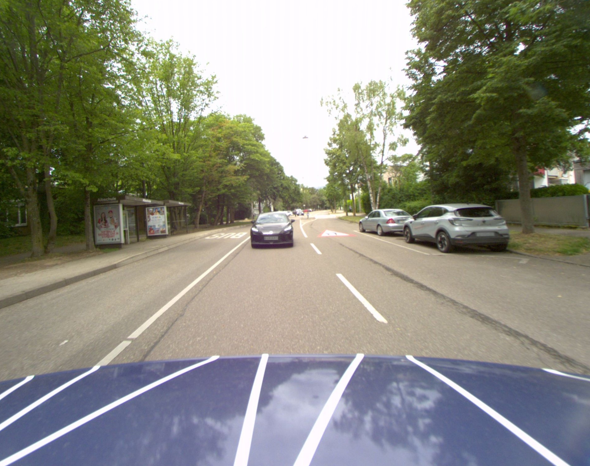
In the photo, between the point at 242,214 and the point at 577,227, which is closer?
the point at 577,227

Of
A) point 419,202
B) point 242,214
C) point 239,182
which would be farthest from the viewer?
point 242,214

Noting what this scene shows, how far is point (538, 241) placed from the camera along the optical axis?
32.6ft

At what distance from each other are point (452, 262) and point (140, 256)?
33.6ft

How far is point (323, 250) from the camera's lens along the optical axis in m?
11.7

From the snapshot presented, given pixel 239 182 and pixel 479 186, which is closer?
pixel 479 186

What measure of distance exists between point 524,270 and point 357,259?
411 centimetres

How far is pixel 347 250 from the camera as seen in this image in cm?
1164

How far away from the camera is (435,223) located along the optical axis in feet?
33.2

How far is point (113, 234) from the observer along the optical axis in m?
13.2

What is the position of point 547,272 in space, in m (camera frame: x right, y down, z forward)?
(5.97, 0.91, 7.51)

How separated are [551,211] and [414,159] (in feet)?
70.5

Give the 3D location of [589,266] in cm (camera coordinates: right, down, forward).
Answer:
(718, 80, 784)

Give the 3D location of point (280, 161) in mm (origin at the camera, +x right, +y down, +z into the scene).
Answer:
(-3382, -15372, 59093)

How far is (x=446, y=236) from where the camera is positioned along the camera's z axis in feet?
31.3

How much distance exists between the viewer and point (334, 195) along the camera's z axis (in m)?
70.8

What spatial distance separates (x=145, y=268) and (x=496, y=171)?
18238 millimetres

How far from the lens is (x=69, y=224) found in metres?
18.7

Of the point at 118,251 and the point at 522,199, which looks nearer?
the point at 522,199

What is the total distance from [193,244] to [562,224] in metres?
17.1

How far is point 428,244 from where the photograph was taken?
10.6 m

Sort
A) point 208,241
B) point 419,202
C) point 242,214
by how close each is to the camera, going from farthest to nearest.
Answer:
point 242,214 > point 419,202 > point 208,241

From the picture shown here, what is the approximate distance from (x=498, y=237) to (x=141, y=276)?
10.4 metres
